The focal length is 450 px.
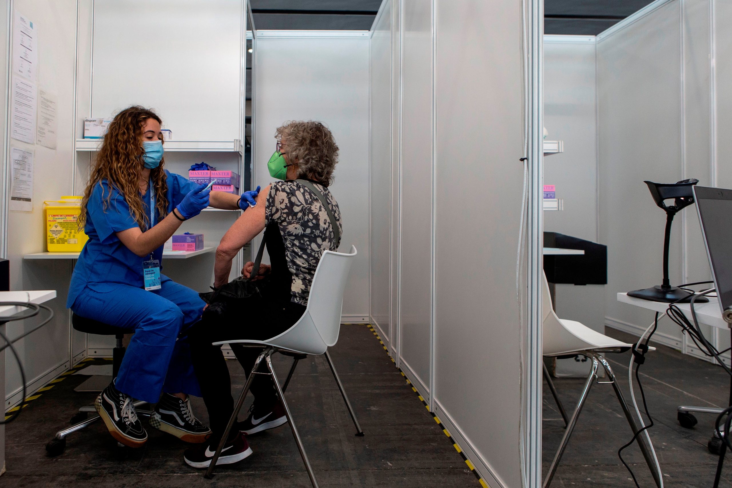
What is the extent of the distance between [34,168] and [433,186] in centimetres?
218

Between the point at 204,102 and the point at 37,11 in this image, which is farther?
the point at 204,102

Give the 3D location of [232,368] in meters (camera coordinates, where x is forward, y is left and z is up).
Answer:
(2.91, 0.86, -0.81)

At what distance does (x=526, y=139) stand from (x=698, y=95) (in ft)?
8.80

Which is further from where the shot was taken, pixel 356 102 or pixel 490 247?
pixel 356 102

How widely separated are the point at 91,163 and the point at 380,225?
212cm

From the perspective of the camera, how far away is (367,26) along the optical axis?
477 cm

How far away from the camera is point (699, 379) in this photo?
2.69 meters

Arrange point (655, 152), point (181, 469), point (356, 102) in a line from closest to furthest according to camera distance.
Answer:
point (181, 469)
point (655, 152)
point (356, 102)

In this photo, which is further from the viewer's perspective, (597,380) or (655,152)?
(655,152)

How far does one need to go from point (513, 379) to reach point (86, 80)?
129 inches

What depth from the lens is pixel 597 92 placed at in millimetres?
3281

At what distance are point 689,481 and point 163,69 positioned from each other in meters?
3.69

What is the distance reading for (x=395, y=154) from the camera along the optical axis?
10.2ft

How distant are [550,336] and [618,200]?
2.47 m

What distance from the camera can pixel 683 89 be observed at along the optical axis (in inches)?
126

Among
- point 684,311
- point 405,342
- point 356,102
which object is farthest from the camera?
point 356,102

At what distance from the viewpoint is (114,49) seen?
3121mm

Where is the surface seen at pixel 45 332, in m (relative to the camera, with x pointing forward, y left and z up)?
(2.62, 1.87, -0.52)

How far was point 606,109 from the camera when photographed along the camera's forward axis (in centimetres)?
342

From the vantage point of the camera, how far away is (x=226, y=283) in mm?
1912

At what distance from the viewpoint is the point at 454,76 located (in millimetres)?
1941

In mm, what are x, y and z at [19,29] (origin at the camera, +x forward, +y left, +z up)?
(2291, 1771, 1099)
